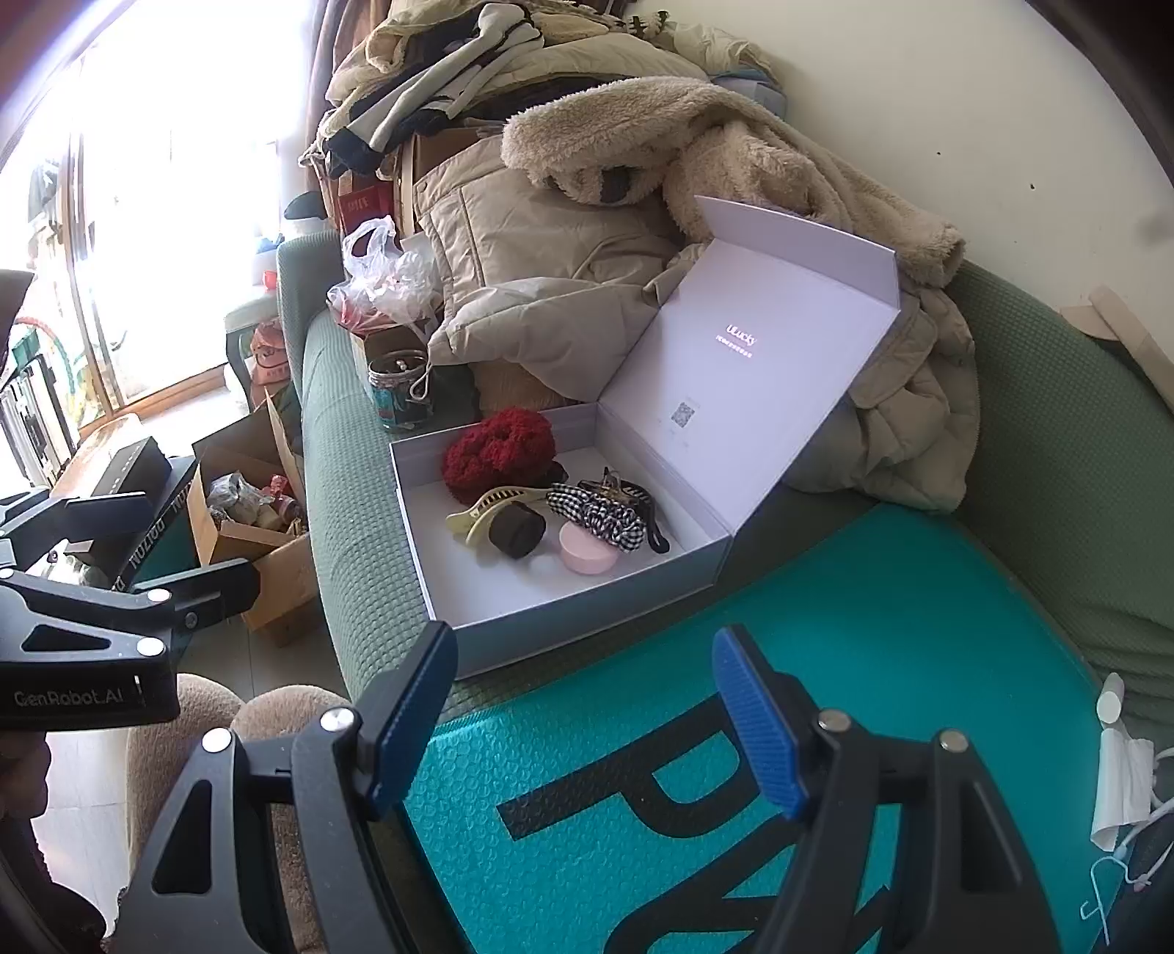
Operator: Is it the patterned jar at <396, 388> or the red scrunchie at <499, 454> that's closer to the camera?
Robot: red scrunchie
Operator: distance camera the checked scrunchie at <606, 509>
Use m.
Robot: 0.367
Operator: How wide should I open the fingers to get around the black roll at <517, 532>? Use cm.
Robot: 4.3
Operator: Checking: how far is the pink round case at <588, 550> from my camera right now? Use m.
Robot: 0.364
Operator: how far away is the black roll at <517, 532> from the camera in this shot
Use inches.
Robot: 14.4
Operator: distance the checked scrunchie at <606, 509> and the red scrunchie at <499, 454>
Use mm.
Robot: 109
